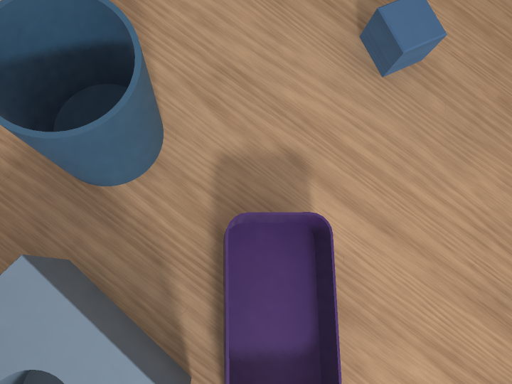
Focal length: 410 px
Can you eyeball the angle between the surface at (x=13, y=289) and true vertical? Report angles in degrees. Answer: 90
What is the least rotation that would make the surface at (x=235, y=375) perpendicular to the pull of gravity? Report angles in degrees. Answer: 0
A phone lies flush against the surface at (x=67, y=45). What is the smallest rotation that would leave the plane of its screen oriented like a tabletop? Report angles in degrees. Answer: 90
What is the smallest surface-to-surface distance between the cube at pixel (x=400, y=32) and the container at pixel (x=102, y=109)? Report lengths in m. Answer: 0.188
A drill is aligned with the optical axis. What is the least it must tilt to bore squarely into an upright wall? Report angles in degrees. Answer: 77
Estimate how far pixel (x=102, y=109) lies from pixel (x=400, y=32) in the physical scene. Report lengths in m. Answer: 0.241
